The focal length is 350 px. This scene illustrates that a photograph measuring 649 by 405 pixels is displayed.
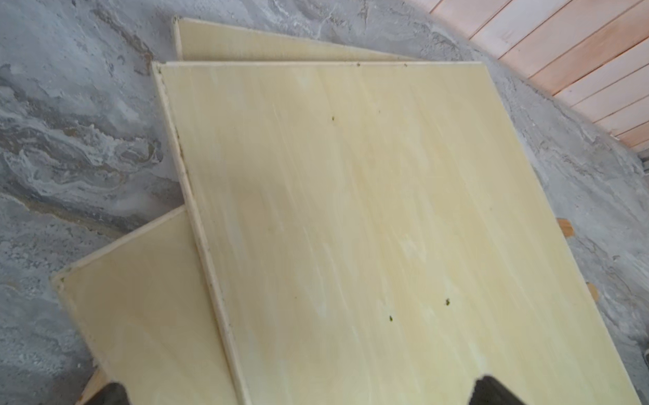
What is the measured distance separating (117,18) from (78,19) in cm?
2.5

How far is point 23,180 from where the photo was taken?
0.609ft

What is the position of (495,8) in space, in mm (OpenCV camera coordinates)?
(226, -242, 477)

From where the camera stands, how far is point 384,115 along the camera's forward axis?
0.821 ft

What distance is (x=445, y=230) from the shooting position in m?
0.245

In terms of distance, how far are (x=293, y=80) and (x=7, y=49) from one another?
176 millimetres

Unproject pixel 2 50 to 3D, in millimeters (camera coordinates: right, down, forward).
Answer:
(-196, -87, 198)

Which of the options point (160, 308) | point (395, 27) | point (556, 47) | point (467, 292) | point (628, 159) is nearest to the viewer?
point (160, 308)

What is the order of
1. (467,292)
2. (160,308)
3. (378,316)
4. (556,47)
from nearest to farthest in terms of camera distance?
(160,308)
(378,316)
(467,292)
(556,47)

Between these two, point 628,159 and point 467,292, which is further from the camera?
point 628,159

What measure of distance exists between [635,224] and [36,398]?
0.736m

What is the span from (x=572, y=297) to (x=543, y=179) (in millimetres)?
217

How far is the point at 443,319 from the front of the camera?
219 millimetres

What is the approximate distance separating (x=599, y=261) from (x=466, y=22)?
34.3cm

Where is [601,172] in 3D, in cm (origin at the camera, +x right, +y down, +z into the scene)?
(42.0, -4.3, 56.3)

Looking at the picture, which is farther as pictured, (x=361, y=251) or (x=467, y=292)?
(x=467, y=292)

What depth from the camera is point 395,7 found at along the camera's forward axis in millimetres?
416

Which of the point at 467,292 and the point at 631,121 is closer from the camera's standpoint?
the point at 467,292

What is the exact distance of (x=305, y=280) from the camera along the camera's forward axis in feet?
0.602

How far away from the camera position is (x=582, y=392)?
0.262 metres

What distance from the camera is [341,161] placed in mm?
220

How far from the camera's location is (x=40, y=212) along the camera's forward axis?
0.608 feet

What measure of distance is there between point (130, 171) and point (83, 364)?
0.106 metres
